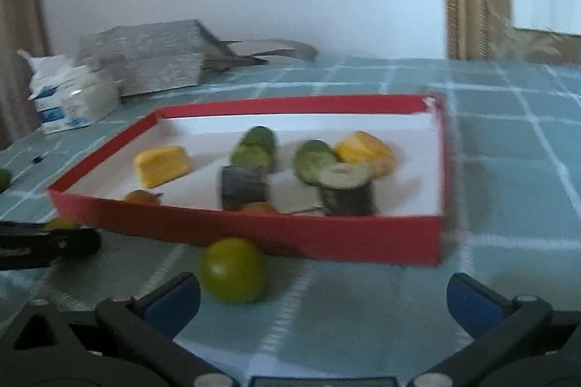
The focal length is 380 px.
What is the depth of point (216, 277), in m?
0.18
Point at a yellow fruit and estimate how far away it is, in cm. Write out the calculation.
Pixel: (358, 148)
Edges: (342, 140), (394, 167)
Apparent size = √((394 - 342)² + (167 - 140)²) = 59 px
Physical size ≈ 4.5 cm
Distance = focal length · physical size / apparent size = 380 · 4.5 / 59 = 29.0 cm
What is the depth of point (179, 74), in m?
0.58
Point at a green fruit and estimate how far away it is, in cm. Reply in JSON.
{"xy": [232, 266], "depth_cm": 17.7}
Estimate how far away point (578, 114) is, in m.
0.36
